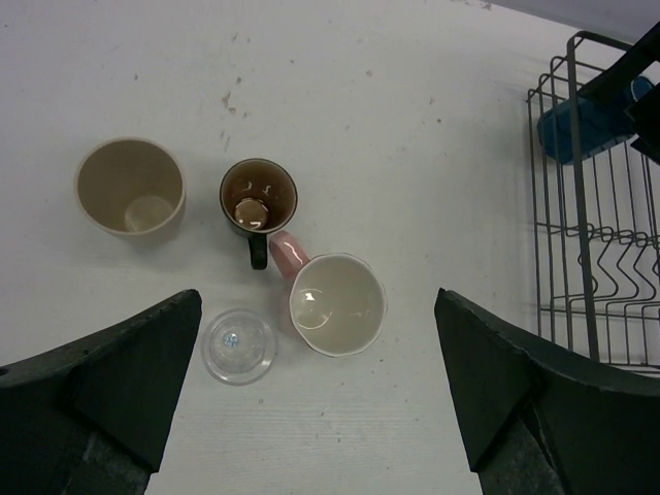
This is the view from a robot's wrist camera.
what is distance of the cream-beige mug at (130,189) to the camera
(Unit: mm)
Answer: ~373 millimeters
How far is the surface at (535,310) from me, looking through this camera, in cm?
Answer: ~51.2 centimeters
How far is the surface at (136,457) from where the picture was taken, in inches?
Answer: ~4.0 inches
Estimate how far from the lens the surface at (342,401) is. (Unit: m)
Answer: ~0.422 meters
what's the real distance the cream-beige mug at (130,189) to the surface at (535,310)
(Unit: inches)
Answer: ~19.2 inches
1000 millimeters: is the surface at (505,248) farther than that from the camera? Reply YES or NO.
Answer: NO
